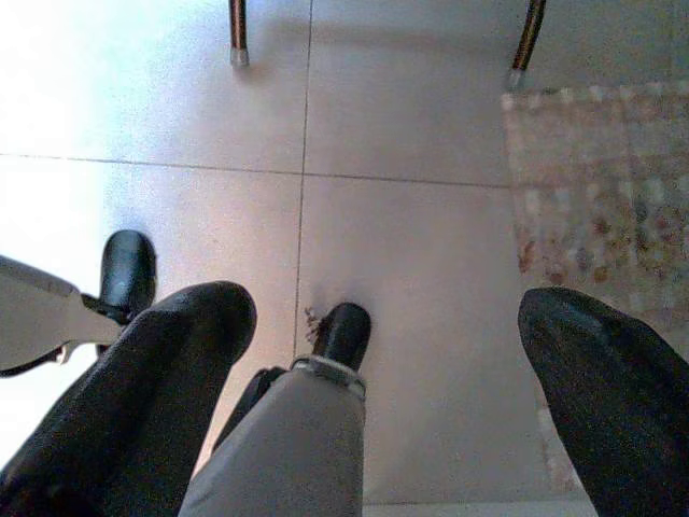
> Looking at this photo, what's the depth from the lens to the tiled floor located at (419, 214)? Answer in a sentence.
By my estimate, the tiled floor located at (419, 214) is 650 mm from the camera.
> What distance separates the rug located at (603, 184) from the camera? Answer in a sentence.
The range from the camera to the rug located at (603, 184) is 683 mm.
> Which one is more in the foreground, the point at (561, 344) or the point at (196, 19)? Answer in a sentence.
Comparing the point at (561, 344) with the point at (196, 19), the nearer to the camera is the point at (561, 344).
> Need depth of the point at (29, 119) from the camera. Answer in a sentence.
Seen from the camera, the point at (29, 119) lies at a depth of 598 mm.
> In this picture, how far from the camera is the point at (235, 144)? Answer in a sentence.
The depth of the point at (235, 144) is 622 mm.
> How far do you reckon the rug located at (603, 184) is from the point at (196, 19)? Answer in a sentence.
The distance from the rug located at (603, 184) to the point at (196, 19) is 663 mm.
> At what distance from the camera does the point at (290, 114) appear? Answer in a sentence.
The z-distance from the camera to the point at (290, 114) is 630 mm.
